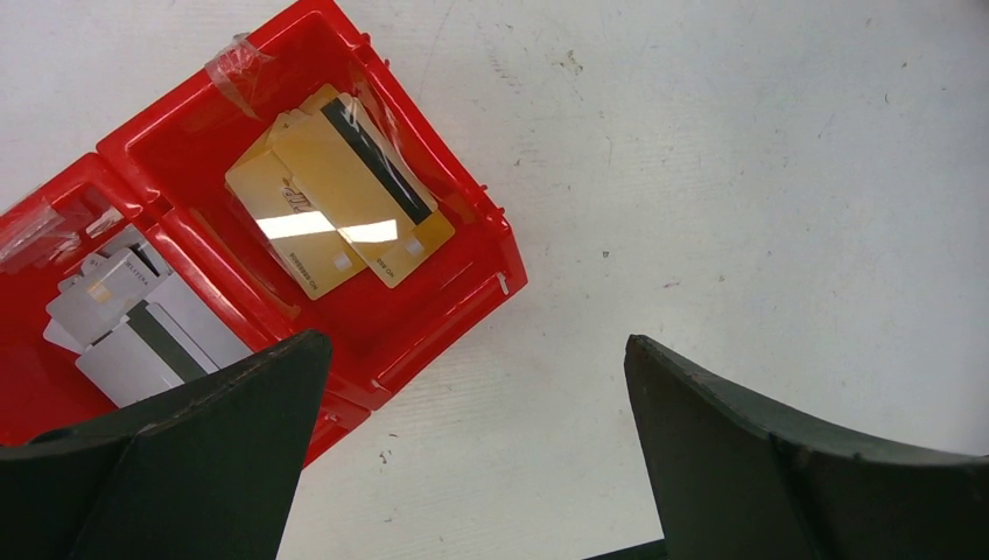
[request] What about the red compartment tray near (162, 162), within 300 mm of the jaw tips? Answer yes or no.
[reply] Yes
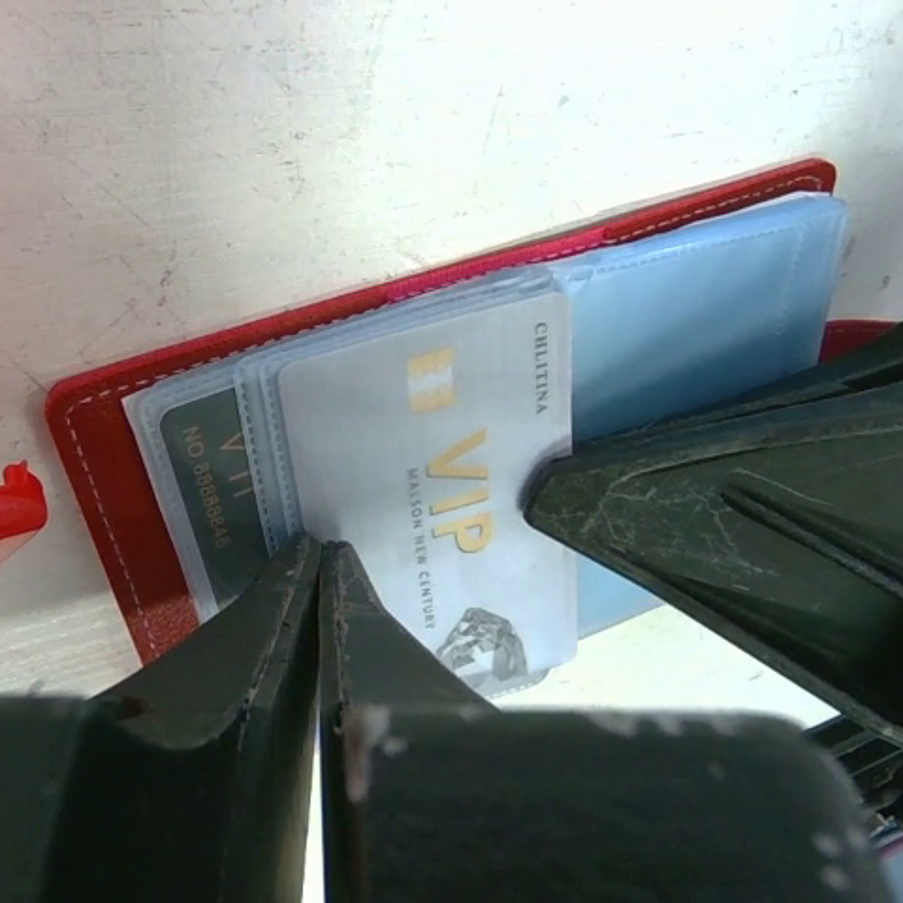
[request] What about the silver-grey VIP card near (426, 414), within 72 mm of the jaw tips? Answer yes or no.
[reply] Yes
